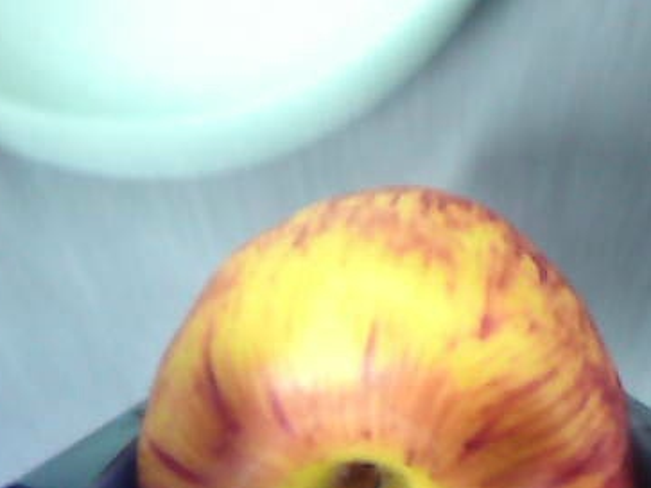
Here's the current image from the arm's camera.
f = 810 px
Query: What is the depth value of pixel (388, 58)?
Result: Approximately 19.2 cm
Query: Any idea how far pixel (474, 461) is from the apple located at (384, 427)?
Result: Approximately 1.1 cm
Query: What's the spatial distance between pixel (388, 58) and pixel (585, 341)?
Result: Approximately 11.3 cm
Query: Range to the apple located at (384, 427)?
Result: Approximately 8.7 cm
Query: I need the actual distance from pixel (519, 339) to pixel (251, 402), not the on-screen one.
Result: Approximately 3.0 cm
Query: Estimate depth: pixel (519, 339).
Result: Approximately 8.9 cm
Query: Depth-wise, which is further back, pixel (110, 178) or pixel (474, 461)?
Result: Pixel (110, 178)
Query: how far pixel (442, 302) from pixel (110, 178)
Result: Approximately 15.3 cm
